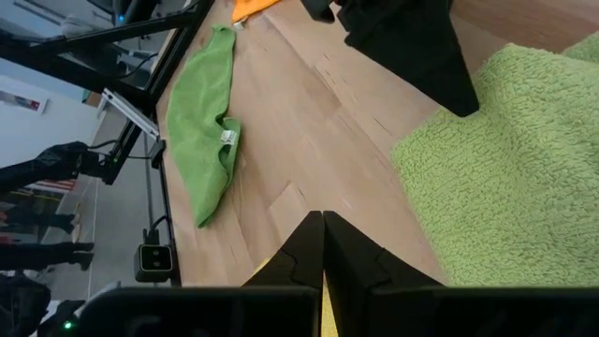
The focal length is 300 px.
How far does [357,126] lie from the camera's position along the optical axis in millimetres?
278

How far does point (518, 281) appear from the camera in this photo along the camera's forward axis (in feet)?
0.550

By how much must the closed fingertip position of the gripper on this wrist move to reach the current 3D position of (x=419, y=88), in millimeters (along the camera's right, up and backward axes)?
(60, 65, -66)

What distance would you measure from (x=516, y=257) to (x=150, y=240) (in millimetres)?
459

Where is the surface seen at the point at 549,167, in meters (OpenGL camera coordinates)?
(0.137, 0.002, -0.164)

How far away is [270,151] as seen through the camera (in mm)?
361

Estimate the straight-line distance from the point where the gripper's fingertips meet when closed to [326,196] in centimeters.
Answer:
17.4

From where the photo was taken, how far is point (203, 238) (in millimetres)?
416

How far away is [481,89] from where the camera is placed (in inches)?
7.76

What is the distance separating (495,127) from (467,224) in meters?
0.063

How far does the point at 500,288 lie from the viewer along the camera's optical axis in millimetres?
37

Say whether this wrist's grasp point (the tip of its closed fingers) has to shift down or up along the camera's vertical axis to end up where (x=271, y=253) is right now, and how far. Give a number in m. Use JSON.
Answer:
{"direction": "down", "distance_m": 0.067}

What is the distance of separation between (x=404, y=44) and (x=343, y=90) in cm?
13.9

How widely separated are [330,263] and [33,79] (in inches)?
212.76

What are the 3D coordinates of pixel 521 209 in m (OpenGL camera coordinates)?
(0.129, -0.023, -0.173)

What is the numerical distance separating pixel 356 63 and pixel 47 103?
5.194m

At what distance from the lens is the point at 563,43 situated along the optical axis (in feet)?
0.601

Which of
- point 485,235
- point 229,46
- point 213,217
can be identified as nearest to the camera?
point 485,235

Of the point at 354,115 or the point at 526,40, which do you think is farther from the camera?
the point at 354,115

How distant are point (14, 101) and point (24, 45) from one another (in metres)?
4.675

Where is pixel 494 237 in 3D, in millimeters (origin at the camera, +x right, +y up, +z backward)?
(118, -40, -182)

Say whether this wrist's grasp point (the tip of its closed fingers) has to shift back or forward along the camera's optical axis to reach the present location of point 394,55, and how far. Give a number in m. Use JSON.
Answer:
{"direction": "forward", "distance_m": 0.058}

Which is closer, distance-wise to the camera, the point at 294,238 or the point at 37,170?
the point at 294,238

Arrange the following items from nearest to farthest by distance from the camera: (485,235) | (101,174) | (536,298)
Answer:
1. (536,298)
2. (485,235)
3. (101,174)

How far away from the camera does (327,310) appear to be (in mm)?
233

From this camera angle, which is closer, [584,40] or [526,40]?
[584,40]

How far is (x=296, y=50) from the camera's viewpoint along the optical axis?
0.376 metres
